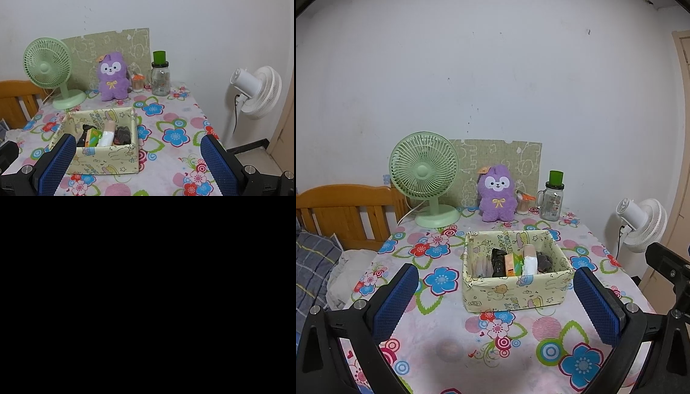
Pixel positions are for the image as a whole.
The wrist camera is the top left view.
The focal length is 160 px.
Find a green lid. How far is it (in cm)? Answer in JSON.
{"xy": [159, 57], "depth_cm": 62.4}
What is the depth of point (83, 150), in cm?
29.6
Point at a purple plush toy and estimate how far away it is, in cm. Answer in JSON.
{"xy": [112, 77], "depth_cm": 67.2}
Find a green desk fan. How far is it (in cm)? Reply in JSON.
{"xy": [48, 71], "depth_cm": 53.7}
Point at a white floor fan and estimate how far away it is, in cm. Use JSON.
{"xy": [256, 91], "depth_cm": 62.2}
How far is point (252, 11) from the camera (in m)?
0.643
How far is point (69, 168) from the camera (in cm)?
32.2
